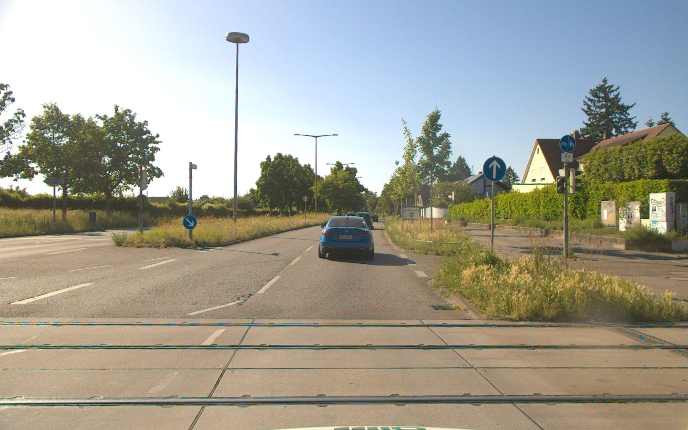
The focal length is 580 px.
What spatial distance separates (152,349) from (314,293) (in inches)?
200

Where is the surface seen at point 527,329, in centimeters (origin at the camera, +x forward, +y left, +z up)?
(823, -252, -160)

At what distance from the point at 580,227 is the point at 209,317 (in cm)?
2274

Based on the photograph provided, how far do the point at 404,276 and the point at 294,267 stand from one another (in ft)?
11.4

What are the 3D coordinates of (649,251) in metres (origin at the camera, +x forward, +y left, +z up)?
(21.74, -11.28, -1.43)

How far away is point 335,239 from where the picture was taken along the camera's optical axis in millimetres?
18581

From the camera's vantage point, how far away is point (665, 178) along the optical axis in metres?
26.9

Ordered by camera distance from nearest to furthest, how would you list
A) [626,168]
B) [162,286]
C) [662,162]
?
[162,286]
[662,162]
[626,168]

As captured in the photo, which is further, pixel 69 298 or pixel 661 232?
pixel 661 232

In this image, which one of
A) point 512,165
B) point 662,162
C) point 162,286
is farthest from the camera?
point 662,162

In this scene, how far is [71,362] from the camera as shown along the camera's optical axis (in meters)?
6.12

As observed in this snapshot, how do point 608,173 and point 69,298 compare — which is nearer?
point 69,298

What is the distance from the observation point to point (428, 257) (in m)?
21.6

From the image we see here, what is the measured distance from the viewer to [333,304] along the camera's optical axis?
10.2 m

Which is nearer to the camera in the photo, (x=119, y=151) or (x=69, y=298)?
(x=69, y=298)

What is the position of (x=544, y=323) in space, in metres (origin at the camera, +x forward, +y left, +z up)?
(8.83, -2.97, -1.62)

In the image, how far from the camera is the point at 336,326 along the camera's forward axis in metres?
8.36

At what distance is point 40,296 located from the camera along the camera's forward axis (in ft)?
35.1

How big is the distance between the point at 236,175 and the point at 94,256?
59.7 ft

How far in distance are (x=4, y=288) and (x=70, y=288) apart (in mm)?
1297

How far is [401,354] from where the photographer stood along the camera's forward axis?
6.68 m

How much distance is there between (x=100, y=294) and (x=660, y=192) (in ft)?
69.6

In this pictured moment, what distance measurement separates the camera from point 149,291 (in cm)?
1153
